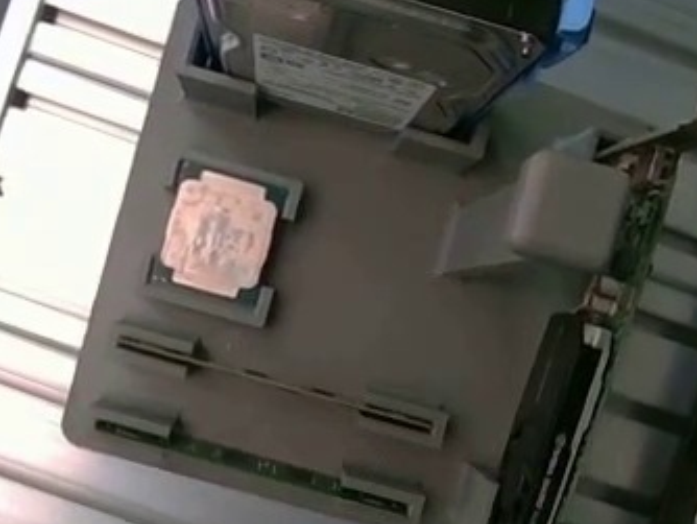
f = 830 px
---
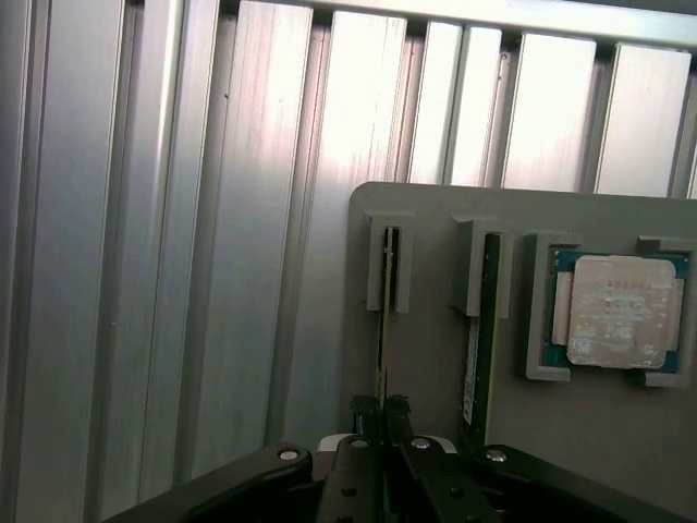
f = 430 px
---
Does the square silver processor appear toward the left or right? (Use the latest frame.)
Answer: Right
